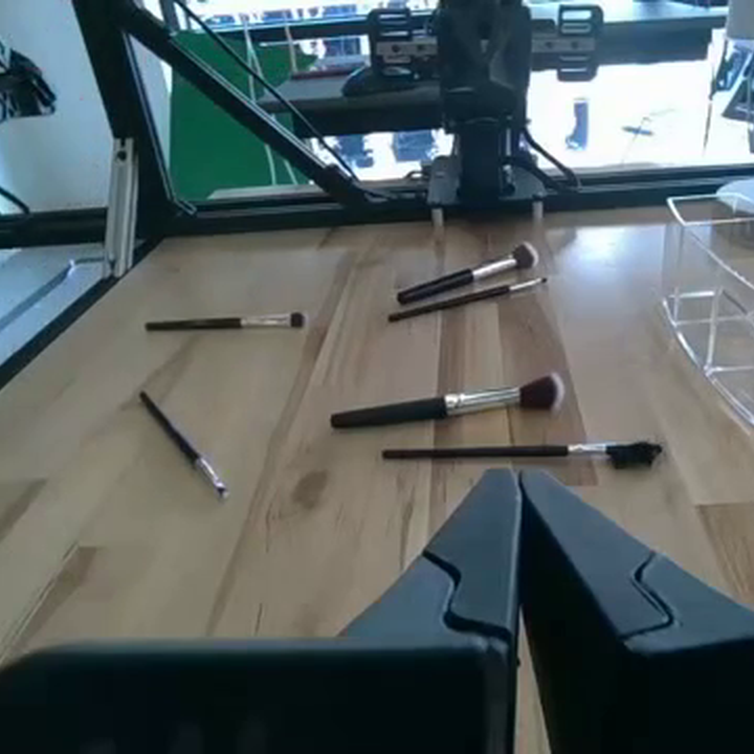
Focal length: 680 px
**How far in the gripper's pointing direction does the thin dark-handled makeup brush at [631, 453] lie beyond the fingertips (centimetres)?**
The thin dark-handled makeup brush at [631, 453] is 23.3 cm ahead.

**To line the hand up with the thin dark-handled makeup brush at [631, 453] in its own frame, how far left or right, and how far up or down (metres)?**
To line the gripper up with the thin dark-handled makeup brush at [631, 453] in its own frame, it should move 0.081 m right and 0.110 m down.

